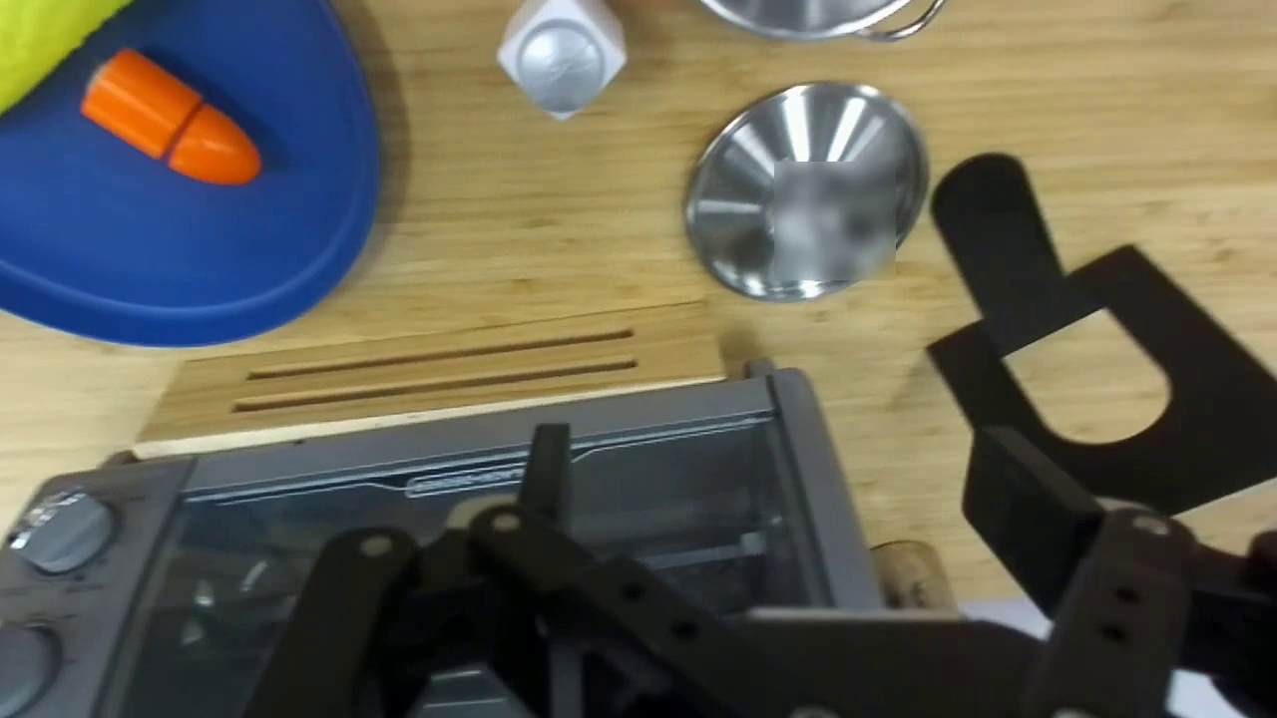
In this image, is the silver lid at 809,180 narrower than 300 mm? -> Yep.
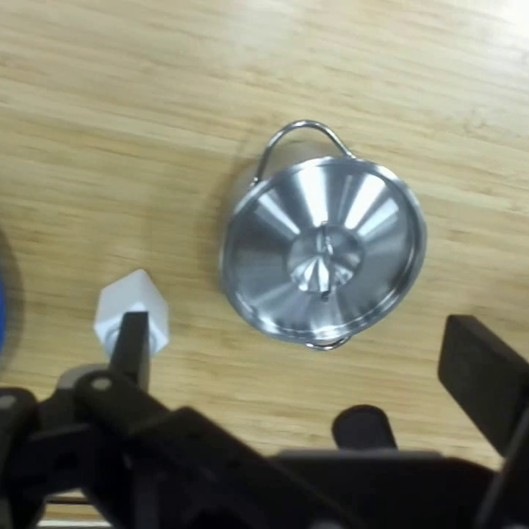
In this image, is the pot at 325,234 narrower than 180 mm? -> Yep.
